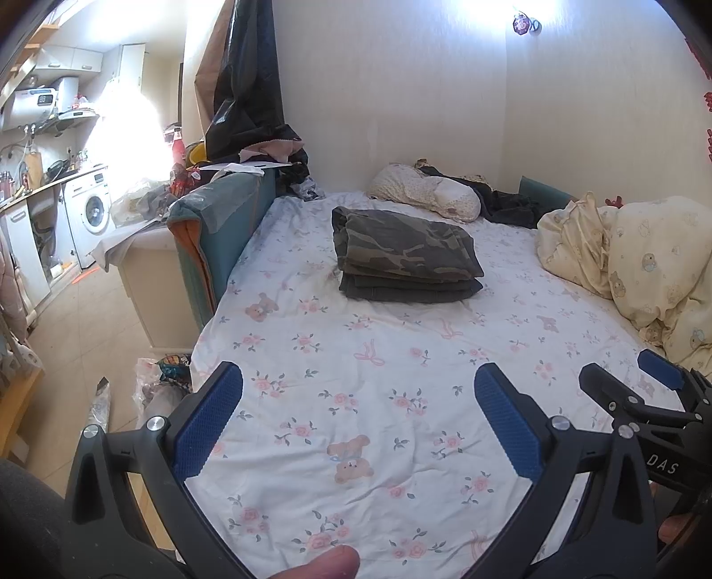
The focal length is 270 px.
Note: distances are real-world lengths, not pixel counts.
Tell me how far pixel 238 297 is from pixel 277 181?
0.901 m

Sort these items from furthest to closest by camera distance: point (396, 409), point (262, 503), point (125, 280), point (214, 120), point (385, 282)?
point (214, 120) > point (125, 280) > point (385, 282) > point (396, 409) > point (262, 503)

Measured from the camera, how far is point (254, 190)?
0.708m

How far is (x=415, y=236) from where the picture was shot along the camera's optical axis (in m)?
0.546

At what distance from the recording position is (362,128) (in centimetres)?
137.4

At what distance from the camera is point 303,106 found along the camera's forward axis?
1244 mm

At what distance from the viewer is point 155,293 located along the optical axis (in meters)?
0.639

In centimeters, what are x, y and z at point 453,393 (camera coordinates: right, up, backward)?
(13.6, -15.1, -34.4)

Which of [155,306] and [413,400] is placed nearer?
[413,400]

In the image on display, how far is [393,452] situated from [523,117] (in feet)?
6.074

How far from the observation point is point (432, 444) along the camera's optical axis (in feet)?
0.908

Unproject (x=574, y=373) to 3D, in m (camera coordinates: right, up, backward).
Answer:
(0.387, -0.157, -0.350)

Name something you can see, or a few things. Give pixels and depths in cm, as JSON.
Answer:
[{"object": "white floral sheet", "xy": [401, 356], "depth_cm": 40.5}, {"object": "floral bedsheet", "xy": [378, 401], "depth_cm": 33.0}, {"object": "dark grey folded garment", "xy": [411, 294], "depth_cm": 52.6}]

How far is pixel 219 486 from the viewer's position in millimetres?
195

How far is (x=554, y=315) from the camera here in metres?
0.505

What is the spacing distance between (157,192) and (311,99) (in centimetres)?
102.4

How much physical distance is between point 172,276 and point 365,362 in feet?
1.877

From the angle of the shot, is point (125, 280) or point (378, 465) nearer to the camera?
point (378, 465)
